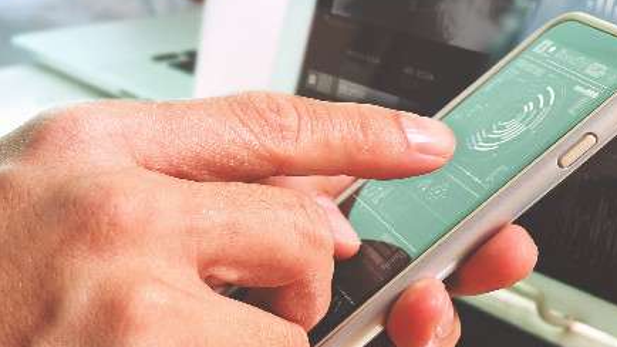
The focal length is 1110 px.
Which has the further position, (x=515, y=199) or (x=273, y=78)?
(x=273, y=78)

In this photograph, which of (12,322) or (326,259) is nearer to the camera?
(12,322)

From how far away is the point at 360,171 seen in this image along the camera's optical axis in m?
0.36

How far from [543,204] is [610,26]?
12 centimetres

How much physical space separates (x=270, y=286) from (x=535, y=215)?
0.67ft

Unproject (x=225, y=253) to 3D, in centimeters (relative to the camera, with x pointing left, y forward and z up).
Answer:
(2, 32, -2)

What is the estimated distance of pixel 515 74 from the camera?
423mm

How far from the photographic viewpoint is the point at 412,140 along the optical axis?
0.36 m

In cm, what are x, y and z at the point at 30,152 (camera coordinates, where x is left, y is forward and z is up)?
(8, 32, 1)

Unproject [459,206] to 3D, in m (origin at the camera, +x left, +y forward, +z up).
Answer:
(-0.05, 0.38, -0.01)

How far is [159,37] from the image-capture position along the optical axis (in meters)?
0.93

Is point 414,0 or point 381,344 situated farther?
point 414,0

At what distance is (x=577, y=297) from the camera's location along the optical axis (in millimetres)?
510

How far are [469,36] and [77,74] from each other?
409mm

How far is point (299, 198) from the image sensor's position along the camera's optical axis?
1.13 ft

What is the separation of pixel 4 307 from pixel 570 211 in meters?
0.29

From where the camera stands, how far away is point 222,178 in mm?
344

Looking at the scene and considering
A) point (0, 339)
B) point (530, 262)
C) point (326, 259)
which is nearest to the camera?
point (0, 339)

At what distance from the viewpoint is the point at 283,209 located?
33 centimetres

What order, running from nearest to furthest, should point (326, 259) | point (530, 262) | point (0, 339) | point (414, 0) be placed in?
point (0, 339)
point (326, 259)
point (530, 262)
point (414, 0)

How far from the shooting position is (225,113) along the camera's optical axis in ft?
1.12

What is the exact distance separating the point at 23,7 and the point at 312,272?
3.15ft

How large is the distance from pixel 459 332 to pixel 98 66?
1.61 feet
